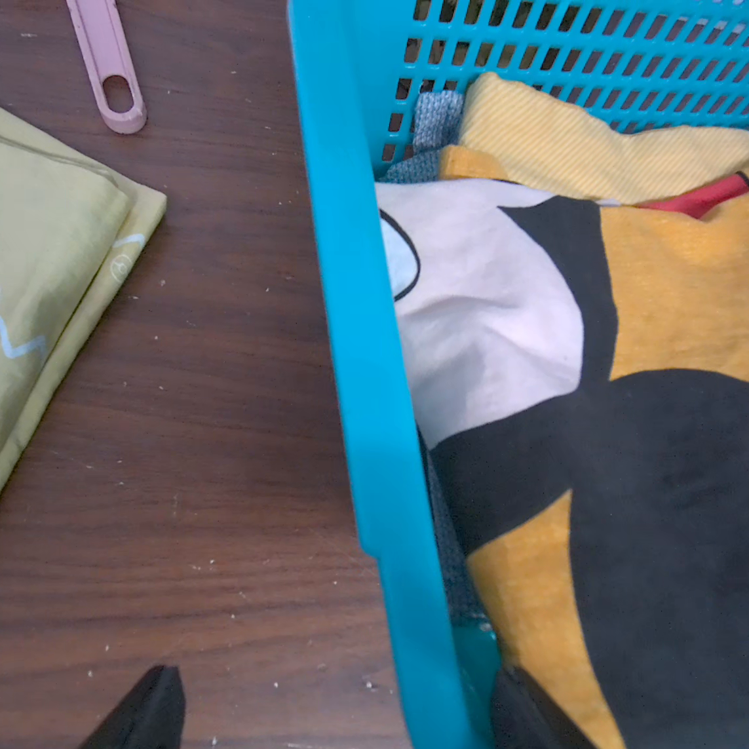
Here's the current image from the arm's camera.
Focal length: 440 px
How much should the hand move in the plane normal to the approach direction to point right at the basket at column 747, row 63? right: 18.7 cm and up: 12.8 cm
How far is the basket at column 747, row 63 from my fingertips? 29.2 cm
